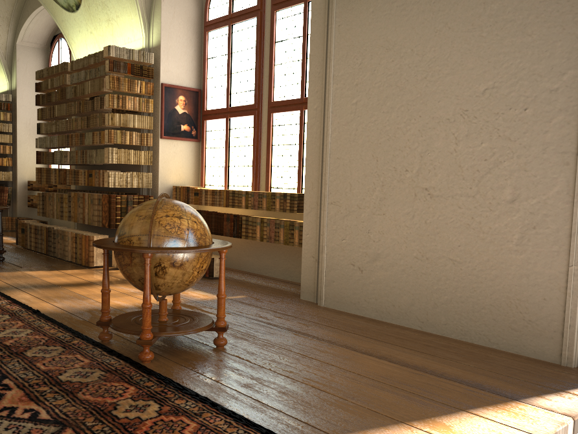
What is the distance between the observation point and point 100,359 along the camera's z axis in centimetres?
480

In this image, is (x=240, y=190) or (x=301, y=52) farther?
(x=240, y=190)

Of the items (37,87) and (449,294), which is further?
(37,87)

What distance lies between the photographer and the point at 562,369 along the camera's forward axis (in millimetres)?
5105

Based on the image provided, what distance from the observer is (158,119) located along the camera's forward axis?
1055 cm

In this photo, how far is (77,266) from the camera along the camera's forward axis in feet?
32.9

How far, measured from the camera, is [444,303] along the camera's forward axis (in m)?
6.12

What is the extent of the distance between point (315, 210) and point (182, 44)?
4991mm

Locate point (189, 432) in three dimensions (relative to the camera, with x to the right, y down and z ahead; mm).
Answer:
(-604, 1312, 3446)

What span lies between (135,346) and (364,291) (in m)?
2.86

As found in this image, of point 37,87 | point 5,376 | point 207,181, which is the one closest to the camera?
point 5,376

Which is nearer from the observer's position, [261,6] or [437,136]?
[437,136]

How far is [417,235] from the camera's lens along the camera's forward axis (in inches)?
251

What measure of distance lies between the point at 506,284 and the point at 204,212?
5659 millimetres

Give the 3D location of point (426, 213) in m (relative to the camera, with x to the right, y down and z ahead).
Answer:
(1.50, -0.04, 6.28)

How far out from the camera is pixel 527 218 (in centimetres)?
547

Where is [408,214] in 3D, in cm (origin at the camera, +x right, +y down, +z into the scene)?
(134, -2, 645)

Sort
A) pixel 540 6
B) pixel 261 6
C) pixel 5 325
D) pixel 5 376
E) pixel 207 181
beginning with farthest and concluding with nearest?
pixel 207 181 > pixel 261 6 > pixel 5 325 > pixel 540 6 > pixel 5 376

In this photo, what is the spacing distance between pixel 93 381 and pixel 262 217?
5002 mm

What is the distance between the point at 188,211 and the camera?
5.19 m

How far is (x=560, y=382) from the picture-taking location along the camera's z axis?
4.75 meters

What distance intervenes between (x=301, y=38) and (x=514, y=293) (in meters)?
5.34

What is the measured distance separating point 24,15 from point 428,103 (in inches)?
526
